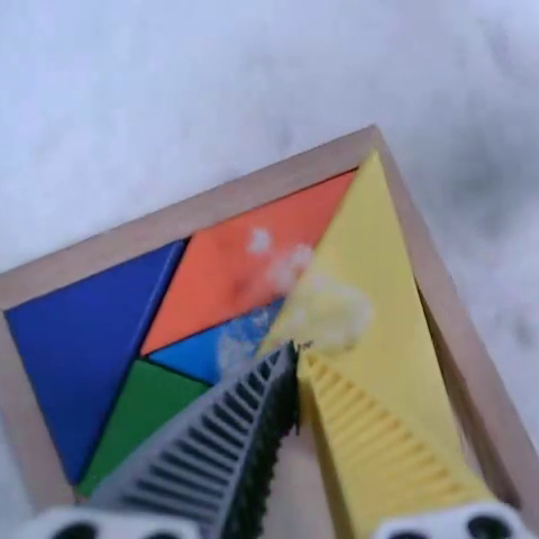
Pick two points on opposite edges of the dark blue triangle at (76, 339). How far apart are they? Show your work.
Physical size ≈ 3.3 cm
Endpoints: (10, 309), (129, 363)
Size in pixels = √((129 − 10)² + (363 − 309)²) = 131 px
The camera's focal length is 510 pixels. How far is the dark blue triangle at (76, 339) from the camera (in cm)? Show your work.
Depth = focal length × physical size / size in pixels = 510 × 3.3 / 131 = 12.8 cm
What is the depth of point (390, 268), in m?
0.137
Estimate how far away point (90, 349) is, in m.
0.133
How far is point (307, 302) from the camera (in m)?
0.136
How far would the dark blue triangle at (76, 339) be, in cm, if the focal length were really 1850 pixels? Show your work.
Depth = focal length × physical size / size in pixels = 1850 × 3.3 / 131 = 46.6 cm
